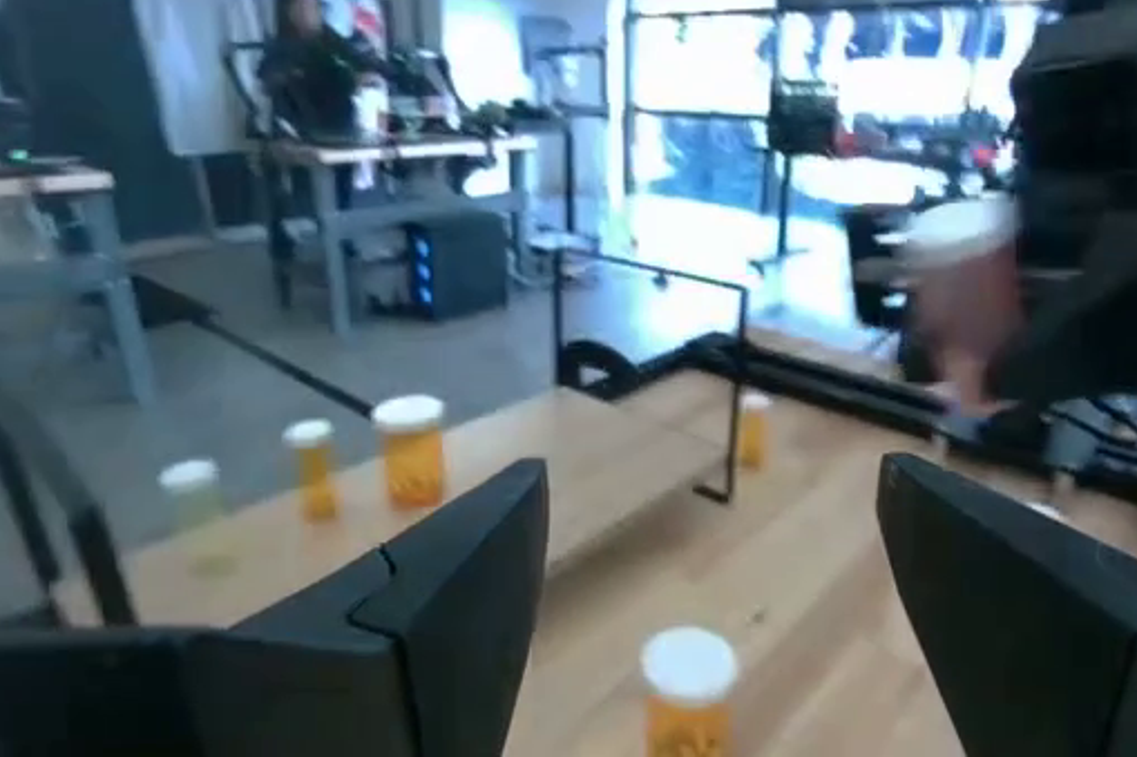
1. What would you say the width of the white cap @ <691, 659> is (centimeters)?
Around 4.5 centimeters, I'd say.
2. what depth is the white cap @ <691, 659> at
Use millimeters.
Around 341 millimeters.
